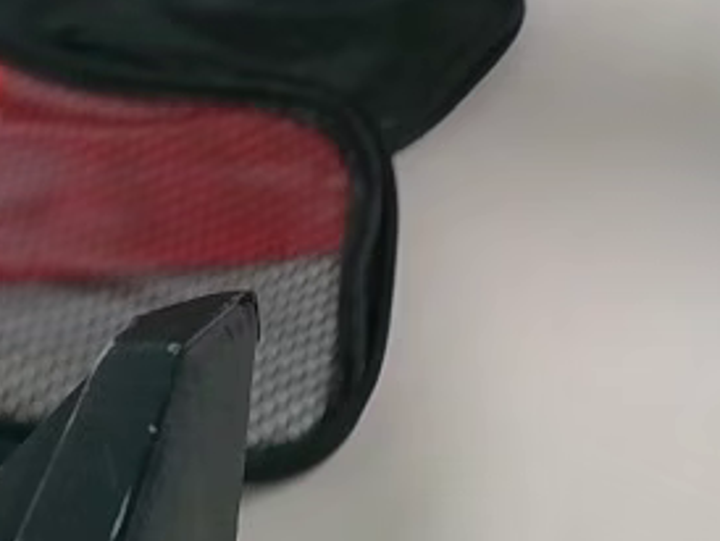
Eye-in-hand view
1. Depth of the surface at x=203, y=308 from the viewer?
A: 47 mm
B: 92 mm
B
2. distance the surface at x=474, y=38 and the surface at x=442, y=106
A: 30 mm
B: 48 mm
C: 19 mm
A
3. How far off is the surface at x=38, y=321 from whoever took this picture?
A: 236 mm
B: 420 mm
A
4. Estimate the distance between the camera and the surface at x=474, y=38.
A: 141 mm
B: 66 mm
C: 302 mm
C
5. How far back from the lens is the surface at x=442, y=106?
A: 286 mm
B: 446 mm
A
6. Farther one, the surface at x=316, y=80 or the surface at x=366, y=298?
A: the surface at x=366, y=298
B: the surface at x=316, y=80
B
